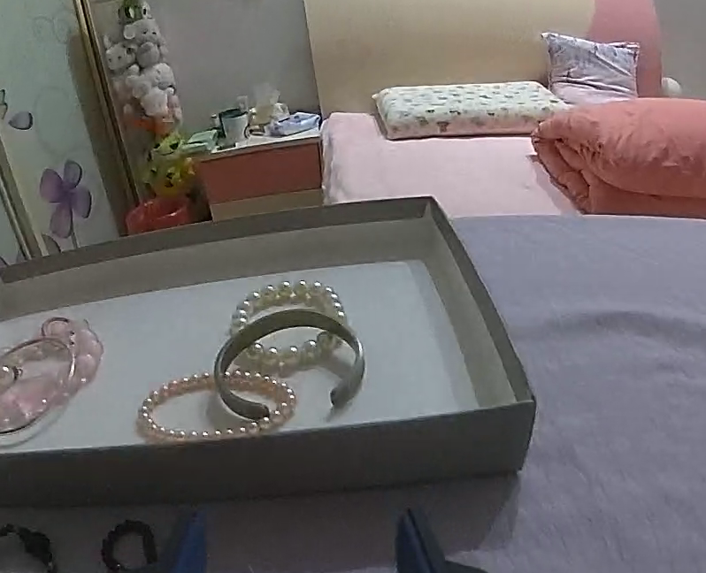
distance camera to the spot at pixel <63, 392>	25.2 cm
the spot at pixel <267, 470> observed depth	17.8 cm
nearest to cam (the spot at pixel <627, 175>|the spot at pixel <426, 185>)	the spot at pixel <627, 175>
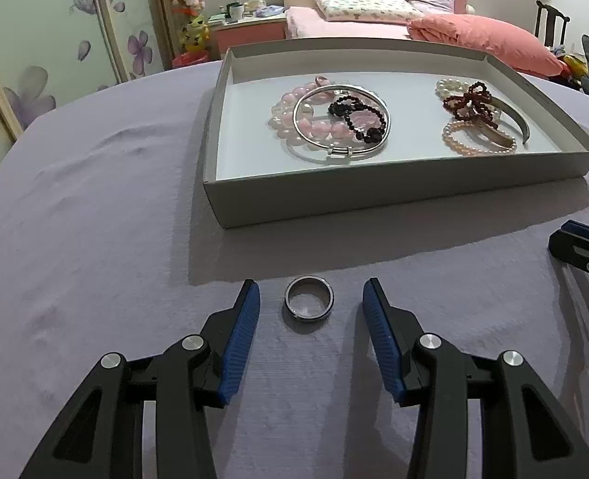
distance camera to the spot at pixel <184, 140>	20.3 cm
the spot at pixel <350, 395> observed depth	10.3 cm
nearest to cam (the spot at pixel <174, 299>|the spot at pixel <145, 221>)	the spot at pixel <174, 299>
